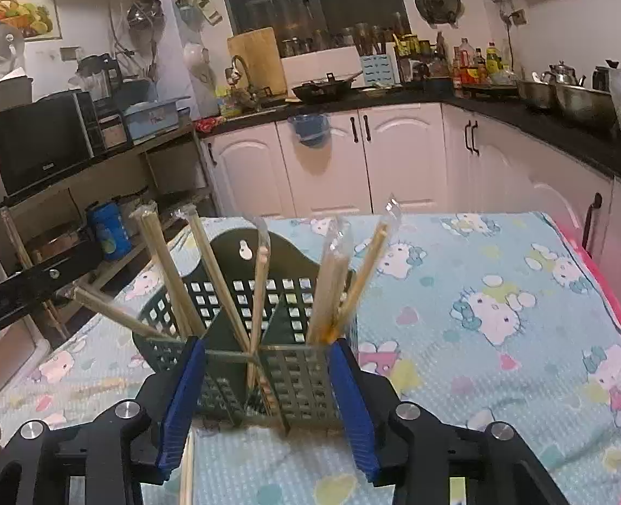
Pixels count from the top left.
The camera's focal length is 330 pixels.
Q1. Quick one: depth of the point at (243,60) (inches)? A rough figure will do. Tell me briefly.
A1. The range from the camera to the point at (243,60) is 69in.

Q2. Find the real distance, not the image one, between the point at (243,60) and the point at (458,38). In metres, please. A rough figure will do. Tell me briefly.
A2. Straight-line distance, the point at (243,60) to the point at (458,38): 1.34m.

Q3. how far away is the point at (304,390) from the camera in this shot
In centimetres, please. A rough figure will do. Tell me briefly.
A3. The distance from the camera to the point at (304,390) is 23cm.

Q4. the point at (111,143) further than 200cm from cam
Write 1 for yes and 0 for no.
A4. 0

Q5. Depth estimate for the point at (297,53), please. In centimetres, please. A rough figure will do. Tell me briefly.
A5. The point at (297,53) lies at roughly 188cm from the camera.

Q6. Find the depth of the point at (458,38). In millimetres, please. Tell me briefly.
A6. Looking through the camera, the point at (458,38) is about 1591mm away.

